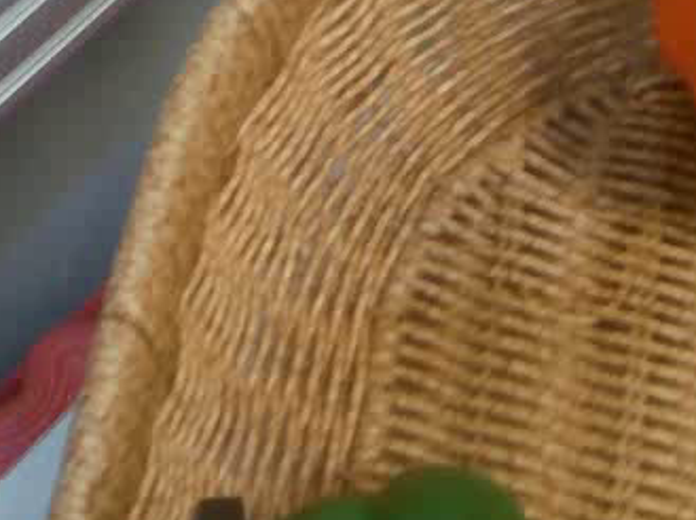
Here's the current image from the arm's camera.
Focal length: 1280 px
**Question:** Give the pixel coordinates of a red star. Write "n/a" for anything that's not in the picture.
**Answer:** n/a

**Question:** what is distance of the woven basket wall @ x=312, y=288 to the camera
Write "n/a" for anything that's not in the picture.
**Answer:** 0.290 m.

